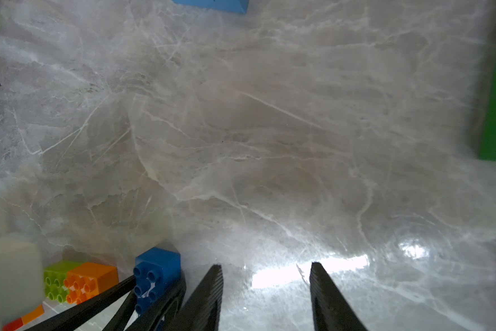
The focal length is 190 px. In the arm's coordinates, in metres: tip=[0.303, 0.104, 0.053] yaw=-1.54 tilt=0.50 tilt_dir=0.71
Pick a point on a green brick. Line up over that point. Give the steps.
Green brick: pixel (55, 272)
Where the gripper would land: (283, 237)
Offset right in the image ≈ -0.245 m
Offset up in the image ≈ -0.063 m
Image right, in the arm's axes = (cos(yaw), sin(yaw)) = (cos(-1.54), sin(-1.54)) = (0.031, -1.000)
Image up, in the arm's axes = (-sin(yaw), cos(yaw)) = (1.000, 0.031)
Move = offset right * image right + offset up * image up = -0.245 * (0.031, -1.000) + (-0.063) * (1.000, 0.031) = (-0.071, 0.243) m
New position = tip + move = (0.303, 0.104) + (-0.071, 0.243) = (0.232, 0.347) m
Length of the move = sqrt((-0.071)^2 + 0.243^2) = 0.253 m
Lined up already (within 0.02 m)? 0.253 >= 0.02, so no
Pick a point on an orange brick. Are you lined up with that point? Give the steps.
Orange brick: pixel (91, 278)
Where the gripper would land: (283, 237)
Offset right in the image ≈ -0.186 m
Offset up in the image ≈ -0.057 m
Image right, in the arm's axes = (cos(yaw), sin(yaw)) = (cos(-1.54), sin(-1.54)) = (0.031, -1.000)
Image up, in the arm's axes = (-sin(yaw), cos(yaw)) = (1.000, 0.031)
Move = offset right * image right + offset up * image up = -0.186 * (0.031, -1.000) + (-0.057) * (1.000, 0.031) = (-0.063, 0.184) m
New position = tip + move = (0.303, 0.104) + (-0.063, 0.184) = (0.240, 0.288) m
Length of the move = sqrt((-0.063)^2 + 0.184^2) = 0.194 m
Lined up (within 0.02 m)? 0.194 >= 0.02, so no
